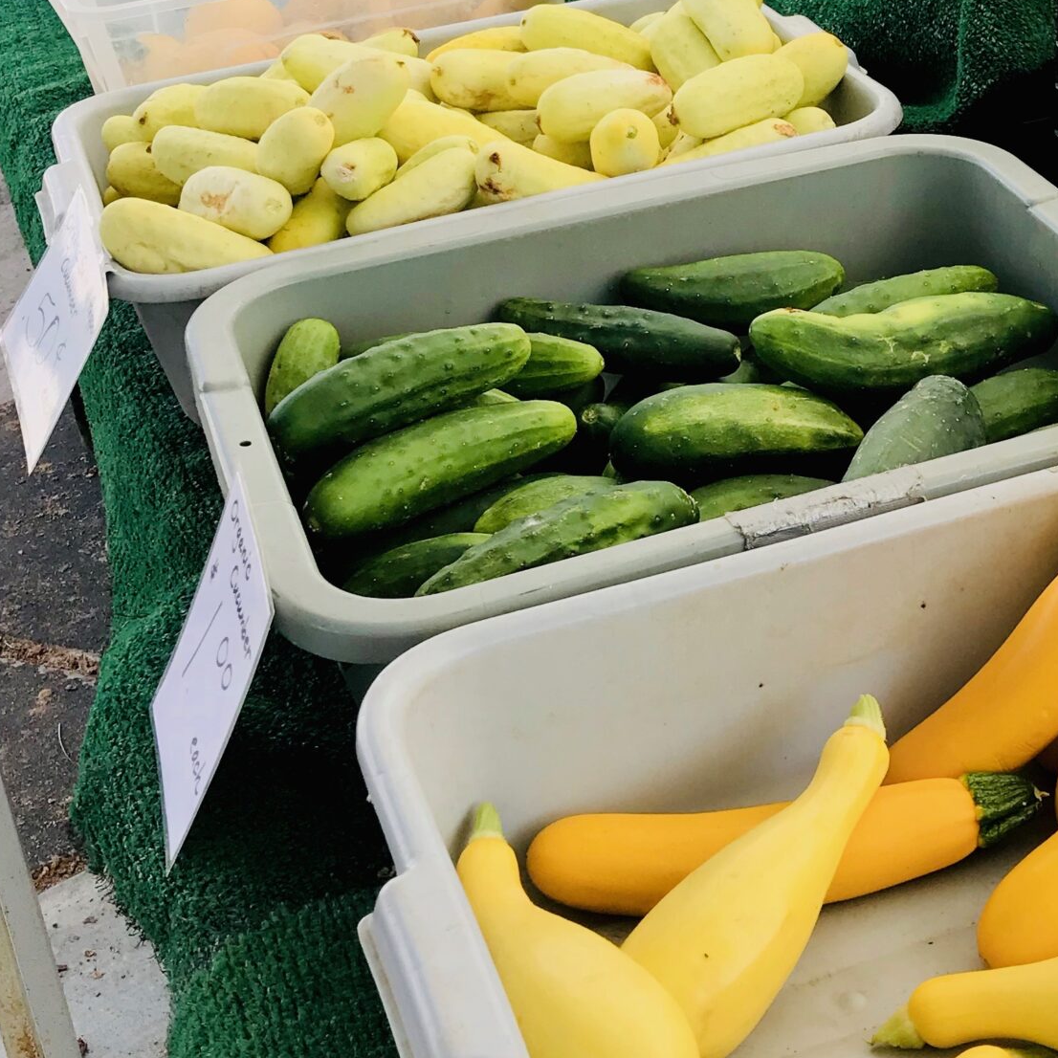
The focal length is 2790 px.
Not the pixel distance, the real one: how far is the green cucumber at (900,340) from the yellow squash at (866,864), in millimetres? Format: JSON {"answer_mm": 367}
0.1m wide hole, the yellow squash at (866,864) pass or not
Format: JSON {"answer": true}
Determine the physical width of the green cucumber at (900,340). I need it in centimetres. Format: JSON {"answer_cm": 4.6}
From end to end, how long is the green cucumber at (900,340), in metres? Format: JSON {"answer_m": 0.170}
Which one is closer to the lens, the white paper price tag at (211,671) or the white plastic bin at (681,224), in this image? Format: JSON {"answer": "white paper price tag"}
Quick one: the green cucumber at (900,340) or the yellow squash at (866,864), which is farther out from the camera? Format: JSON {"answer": "green cucumber"}
